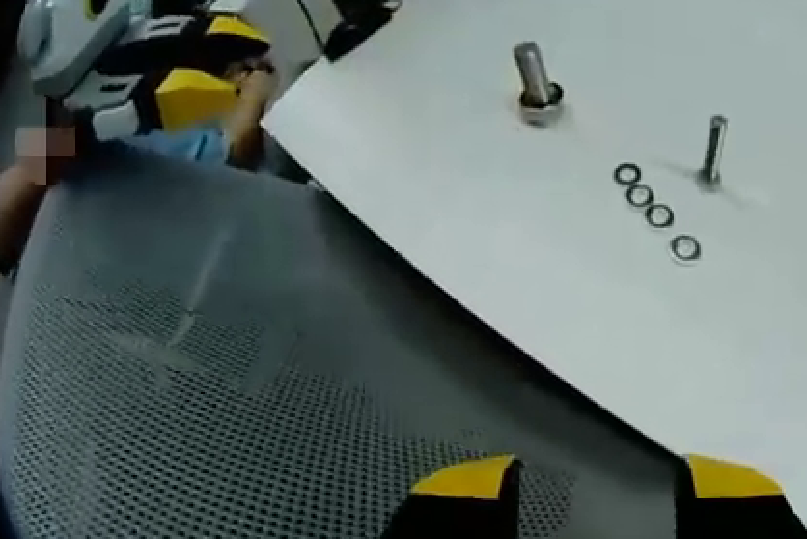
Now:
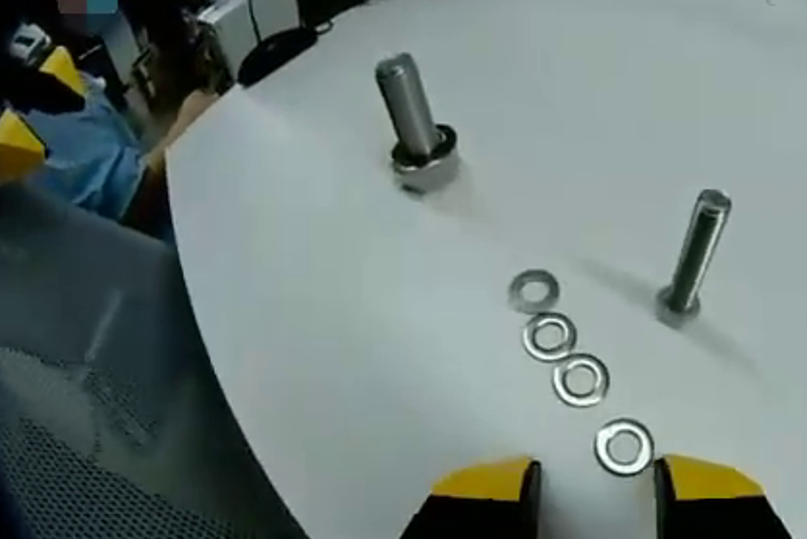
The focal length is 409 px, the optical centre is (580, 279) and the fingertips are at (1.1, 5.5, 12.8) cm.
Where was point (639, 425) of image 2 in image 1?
[694, 239]
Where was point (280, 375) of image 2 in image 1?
[466, 244]
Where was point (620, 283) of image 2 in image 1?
[677, 168]
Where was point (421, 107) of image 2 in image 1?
[542, 73]
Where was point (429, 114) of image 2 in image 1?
[545, 77]
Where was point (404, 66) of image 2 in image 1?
[533, 51]
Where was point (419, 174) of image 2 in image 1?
[541, 114]
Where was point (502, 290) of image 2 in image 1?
[608, 175]
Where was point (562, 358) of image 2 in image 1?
[646, 207]
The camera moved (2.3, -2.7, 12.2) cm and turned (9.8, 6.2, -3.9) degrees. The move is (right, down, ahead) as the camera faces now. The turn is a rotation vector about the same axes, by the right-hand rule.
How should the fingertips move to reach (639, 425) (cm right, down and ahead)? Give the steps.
Same point in image 1: (694, 239)
Lens distortion: small
Corrected for the turn = (694, 239) rotated by (-9.8, -6.2, 3.9) degrees = (647, 315)
Shift in y = 315 − 425 = -110 px
Pixels from centre = 315 − 279 = 36 px
Depth = (focal length × move down − pixels from centre × move ahead) ÷ shift = (409 × (-2.7) − 36 × 12.2) ÷ (-110) = (-1104.3 − 439.2) ÷ (-110) = -1543.5 ÷ (-110) = 14.0 cm
Right of the camera ≈ 2.1 cm
Down from the camera ≈ 5.3 cm
From the fingertips = (right, down, depth) − fingertips = (2.1, 5.3, 14.0) − (1.1, 5.5, 12.8) = (1.0, -0.2, 1.2) cm
Between the fingers? maybe
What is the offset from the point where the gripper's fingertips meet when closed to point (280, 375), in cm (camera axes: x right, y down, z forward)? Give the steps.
Same point in image 1: (466, 244)
Lens distortion: too large to triangulate
Depth by eye ≈ 14.0 cm
Right of the camera ≈ -13.1 cm
Down from the camera ≈ 4.2 cm
From the fingertips = (right, down, depth) − fingertips = (-13.1, 4.2, 14.0) − (1.1, 5.5, 12.8) = (-14.2, -1.3, 1.2) cm
Between the fingers? no
